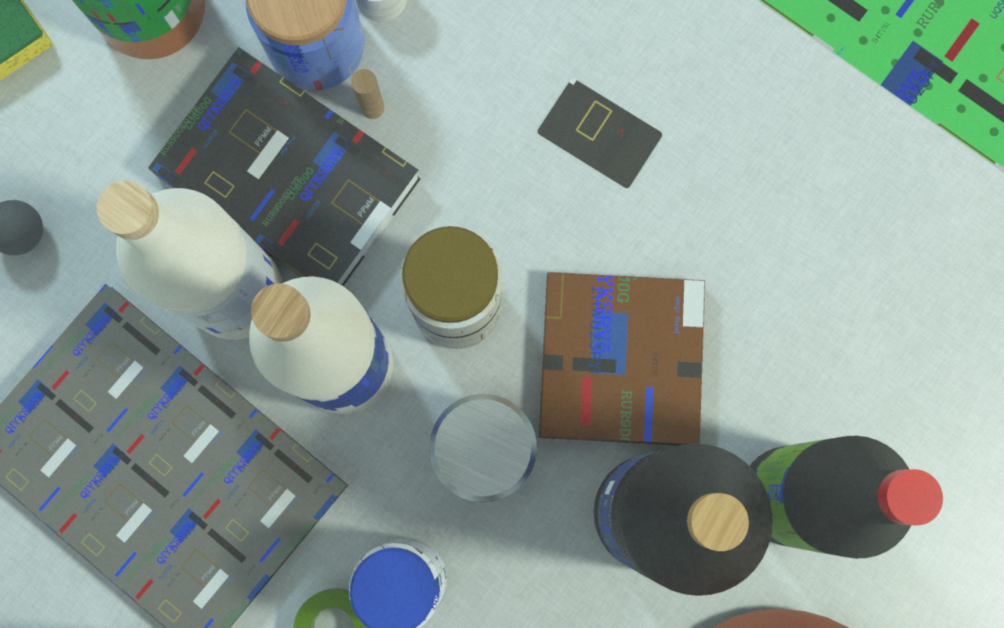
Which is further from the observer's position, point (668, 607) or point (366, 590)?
point (668, 607)

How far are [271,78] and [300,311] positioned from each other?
0.356 m

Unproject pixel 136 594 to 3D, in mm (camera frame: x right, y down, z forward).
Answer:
(-271, 208, 962)

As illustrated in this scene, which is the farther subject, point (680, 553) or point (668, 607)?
point (668, 607)

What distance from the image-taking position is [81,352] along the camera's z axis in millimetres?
986

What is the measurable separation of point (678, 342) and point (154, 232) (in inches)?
16.59

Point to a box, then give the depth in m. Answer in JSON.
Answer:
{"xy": [622, 359], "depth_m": 0.984}

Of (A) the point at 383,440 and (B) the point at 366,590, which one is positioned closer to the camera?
(B) the point at 366,590

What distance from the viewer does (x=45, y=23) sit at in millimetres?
1040

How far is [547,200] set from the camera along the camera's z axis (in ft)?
3.351

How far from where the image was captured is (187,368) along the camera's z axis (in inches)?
38.77

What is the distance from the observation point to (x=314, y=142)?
997 mm

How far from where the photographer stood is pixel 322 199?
991 mm

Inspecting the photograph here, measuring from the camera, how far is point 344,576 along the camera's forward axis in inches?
38.64

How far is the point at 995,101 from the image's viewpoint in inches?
76.80

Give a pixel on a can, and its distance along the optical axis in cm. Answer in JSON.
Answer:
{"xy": [482, 447], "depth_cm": 88.5}

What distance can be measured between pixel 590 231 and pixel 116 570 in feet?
1.447

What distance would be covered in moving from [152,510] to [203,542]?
4.5 centimetres

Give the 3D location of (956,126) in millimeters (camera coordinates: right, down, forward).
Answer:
(682, -281, 1945)
